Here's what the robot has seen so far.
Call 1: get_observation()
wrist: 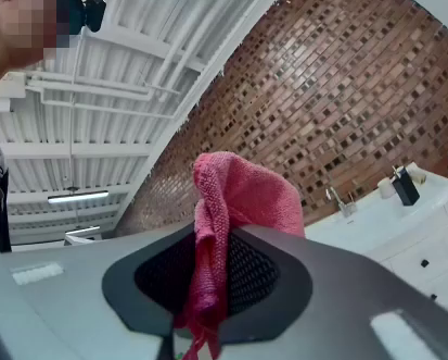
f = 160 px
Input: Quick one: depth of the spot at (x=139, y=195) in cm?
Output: 343
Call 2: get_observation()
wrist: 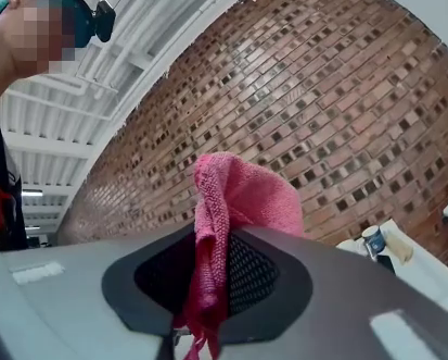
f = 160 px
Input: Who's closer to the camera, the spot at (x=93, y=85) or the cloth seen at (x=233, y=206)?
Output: cloth seen at (x=233, y=206)
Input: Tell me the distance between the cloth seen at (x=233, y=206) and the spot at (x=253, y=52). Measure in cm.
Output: 107
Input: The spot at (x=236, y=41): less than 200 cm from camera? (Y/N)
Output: Y
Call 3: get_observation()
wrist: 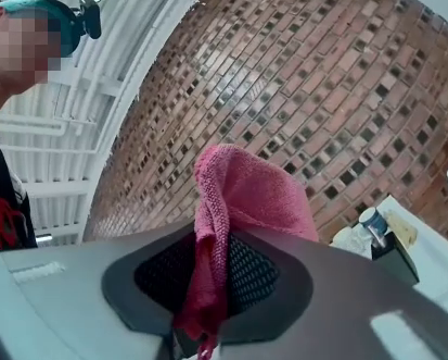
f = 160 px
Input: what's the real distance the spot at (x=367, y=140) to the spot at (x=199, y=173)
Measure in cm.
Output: 72
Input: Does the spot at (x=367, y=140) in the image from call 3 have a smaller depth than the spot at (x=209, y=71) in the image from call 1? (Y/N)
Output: Y
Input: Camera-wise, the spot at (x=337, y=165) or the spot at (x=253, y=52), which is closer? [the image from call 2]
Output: spot at (x=337, y=165)
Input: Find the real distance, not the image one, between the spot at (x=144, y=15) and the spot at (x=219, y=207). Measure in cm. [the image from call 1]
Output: 189
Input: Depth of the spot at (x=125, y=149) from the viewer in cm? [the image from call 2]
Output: 152
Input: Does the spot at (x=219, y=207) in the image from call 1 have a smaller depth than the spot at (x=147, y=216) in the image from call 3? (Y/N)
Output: Y
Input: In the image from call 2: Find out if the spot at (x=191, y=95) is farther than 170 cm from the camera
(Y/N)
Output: N
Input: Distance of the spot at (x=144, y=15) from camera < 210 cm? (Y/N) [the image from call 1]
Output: Y
